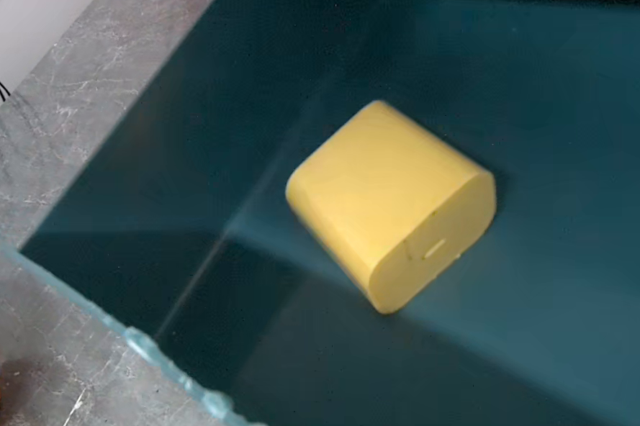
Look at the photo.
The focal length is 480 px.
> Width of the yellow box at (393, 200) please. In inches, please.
1.6
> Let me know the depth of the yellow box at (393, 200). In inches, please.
4.8
